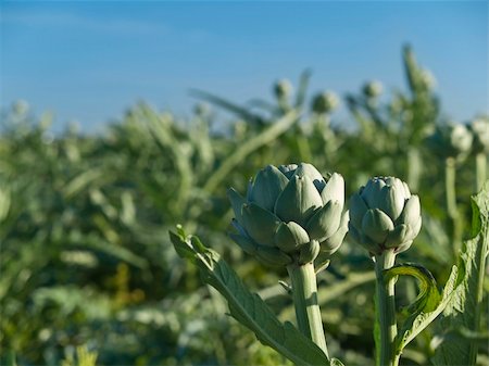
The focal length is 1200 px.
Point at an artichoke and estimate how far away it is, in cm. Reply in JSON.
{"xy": [290, 215], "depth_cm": 108.8}
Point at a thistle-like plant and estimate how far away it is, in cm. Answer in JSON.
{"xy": [384, 242], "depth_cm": 111.1}
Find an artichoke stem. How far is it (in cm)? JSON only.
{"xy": [452, 205], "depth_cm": 219.4}
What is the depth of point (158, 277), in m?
3.123
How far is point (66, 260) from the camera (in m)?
3.083
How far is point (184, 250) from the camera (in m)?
1.106
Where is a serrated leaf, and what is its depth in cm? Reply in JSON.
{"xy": [250, 306], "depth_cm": 112.0}
